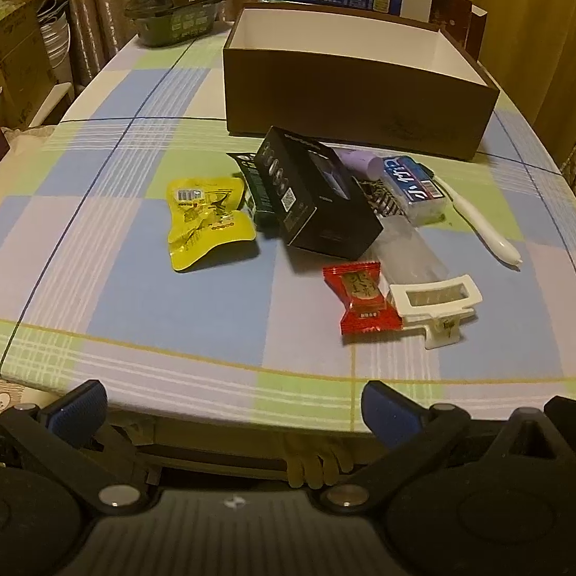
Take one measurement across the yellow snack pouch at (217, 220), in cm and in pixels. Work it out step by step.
Real size ≈ 7.7 cm
Endpoints: (170, 226), (251, 217)
Apparent size = √((251 - 170)² + (226 - 217)²) = 81 px
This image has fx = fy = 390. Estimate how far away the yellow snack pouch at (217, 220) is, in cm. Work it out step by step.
Distance from the camera = focal length · real size / apparent size = 390 · 7.7 / 81 = 37.1 cm
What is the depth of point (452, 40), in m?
0.453
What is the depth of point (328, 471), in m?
0.588
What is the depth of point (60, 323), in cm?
31.6
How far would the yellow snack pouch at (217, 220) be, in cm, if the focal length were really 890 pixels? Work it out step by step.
Distance from the camera = focal length · real size / apparent size = 890 · 7.7 / 81 = 84.6 cm
